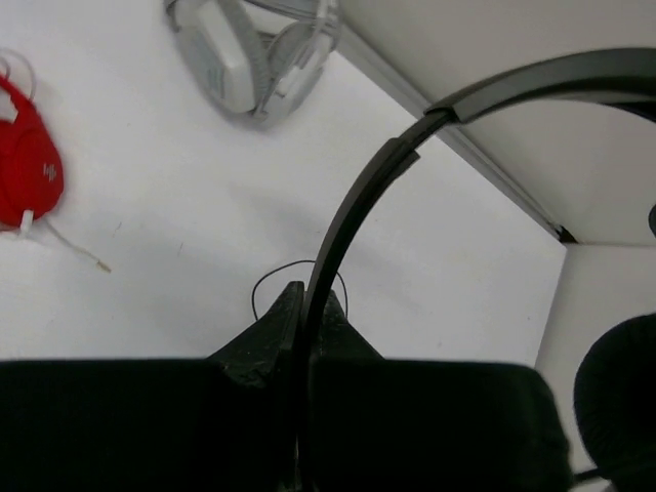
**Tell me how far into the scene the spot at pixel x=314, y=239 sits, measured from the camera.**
20.5 in

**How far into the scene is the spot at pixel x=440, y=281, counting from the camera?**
25.5 in

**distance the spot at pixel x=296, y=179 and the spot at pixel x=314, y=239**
3.1 in

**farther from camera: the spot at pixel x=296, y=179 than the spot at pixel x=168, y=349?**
Yep

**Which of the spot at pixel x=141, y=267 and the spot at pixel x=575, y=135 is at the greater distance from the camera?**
The spot at pixel x=575, y=135

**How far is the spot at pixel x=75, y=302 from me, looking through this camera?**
15.1 in

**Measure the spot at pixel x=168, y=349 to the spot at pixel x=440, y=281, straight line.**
16.4 in

